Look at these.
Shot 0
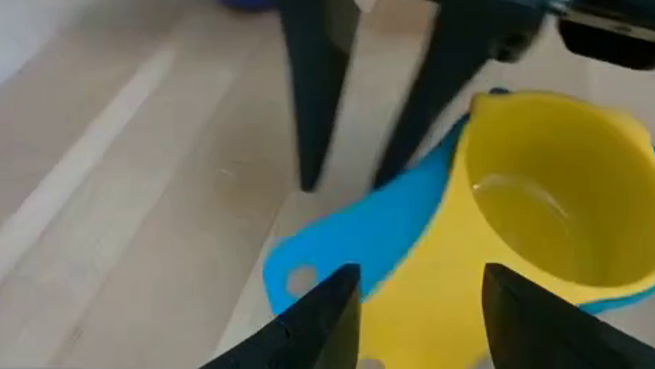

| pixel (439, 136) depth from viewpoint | 228 millimeters |
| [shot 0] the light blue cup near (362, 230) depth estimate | 138 millimeters |
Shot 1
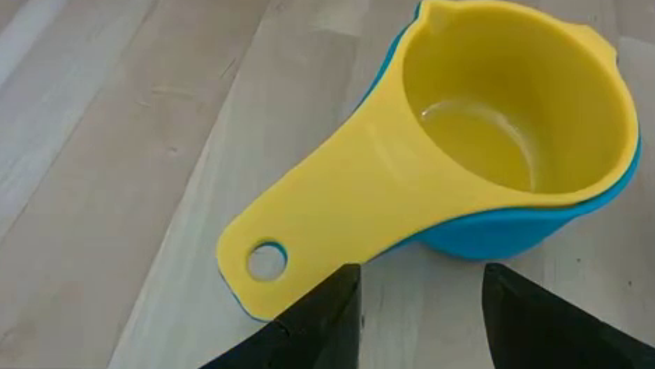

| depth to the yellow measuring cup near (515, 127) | 181 millimeters |
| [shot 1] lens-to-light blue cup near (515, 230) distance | 131 millimeters |
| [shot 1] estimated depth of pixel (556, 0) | 252 millimeters |
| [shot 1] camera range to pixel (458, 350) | 151 millimeters |
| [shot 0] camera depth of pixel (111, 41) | 249 millimeters |
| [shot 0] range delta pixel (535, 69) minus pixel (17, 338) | 102 millimeters |
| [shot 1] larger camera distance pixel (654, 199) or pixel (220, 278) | Pixel (654, 199) |
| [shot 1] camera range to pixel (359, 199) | 117 millimeters |
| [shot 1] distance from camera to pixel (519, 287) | 86 millimeters |
